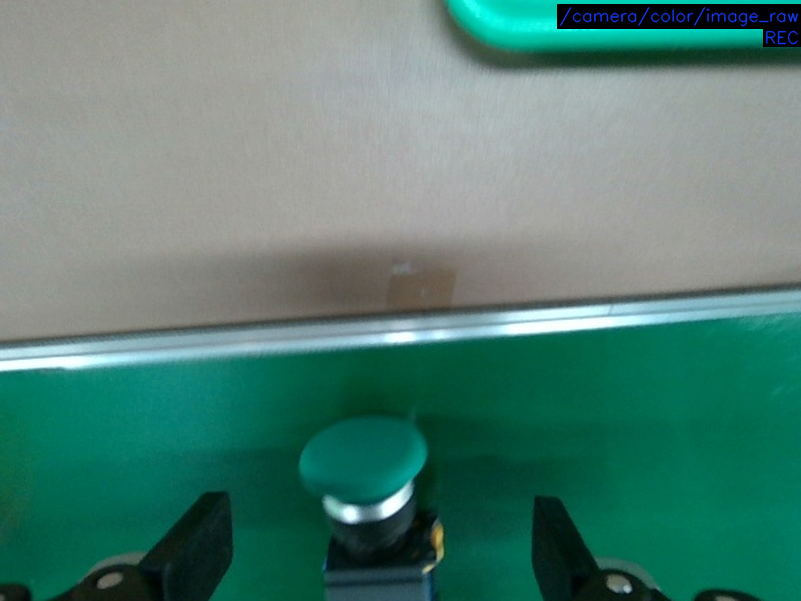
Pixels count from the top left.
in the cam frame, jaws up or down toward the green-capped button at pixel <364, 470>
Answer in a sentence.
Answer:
Seen from the hand camera, aiming at the green-capped button at pixel <364, 470> calls for a shift up.
